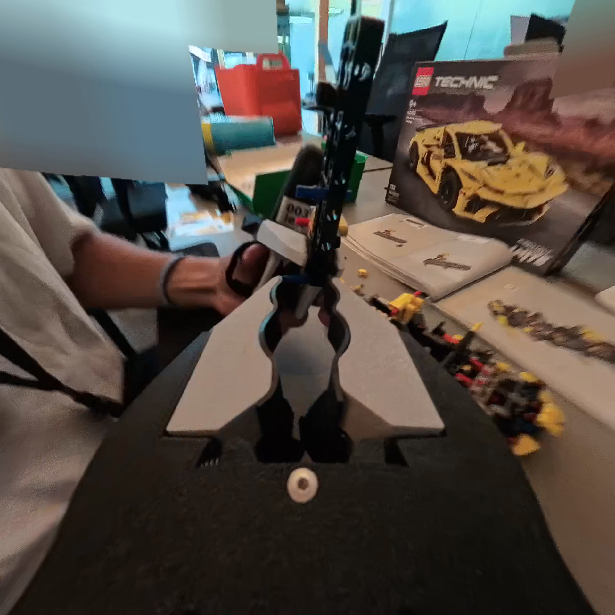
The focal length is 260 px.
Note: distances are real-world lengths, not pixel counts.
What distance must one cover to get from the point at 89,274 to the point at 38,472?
0.795 feet

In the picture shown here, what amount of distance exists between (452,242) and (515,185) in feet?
0.390

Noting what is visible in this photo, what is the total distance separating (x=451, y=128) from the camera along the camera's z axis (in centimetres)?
47.2

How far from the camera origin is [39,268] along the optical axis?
0.229 m

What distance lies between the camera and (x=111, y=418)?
0.251 metres

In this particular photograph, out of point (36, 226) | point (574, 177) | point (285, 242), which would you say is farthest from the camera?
point (574, 177)

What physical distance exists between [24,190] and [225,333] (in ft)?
1.097

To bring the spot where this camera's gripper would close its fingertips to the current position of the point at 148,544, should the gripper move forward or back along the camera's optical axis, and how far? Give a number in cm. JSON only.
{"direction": "back", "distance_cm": 11.0}

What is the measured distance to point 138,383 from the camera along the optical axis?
0.302 meters

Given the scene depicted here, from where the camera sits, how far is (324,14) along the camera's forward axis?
3983 mm

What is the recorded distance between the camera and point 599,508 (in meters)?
0.200

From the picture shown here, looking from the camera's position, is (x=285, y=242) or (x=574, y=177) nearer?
(x=285, y=242)

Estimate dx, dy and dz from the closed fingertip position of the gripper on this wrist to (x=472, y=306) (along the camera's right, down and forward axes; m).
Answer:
(0.234, 0.014, 0.211)

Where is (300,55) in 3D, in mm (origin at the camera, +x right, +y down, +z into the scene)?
(-128, -4485, 4587)

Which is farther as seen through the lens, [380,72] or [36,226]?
[380,72]

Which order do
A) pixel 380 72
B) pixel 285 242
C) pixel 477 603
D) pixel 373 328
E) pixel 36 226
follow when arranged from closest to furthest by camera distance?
pixel 477 603, pixel 373 328, pixel 285 242, pixel 36 226, pixel 380 72

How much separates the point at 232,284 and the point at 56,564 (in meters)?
0.230

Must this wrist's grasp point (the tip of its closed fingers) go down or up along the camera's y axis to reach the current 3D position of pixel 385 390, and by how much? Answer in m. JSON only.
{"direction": "down", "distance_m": 0.039}

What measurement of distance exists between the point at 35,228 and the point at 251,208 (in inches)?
14.75

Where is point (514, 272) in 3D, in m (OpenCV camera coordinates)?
(0.343, -0.059, 0.428)

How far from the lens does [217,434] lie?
6.3 cm

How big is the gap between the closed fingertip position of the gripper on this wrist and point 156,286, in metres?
0.274

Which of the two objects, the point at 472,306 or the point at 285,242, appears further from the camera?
the point at 472,306

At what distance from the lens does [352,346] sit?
8.8 centimetres

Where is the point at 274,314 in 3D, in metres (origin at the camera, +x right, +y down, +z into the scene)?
(-0.013, 0.003, 0.105)

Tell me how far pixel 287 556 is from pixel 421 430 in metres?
0.039

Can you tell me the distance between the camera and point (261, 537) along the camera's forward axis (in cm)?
4.3
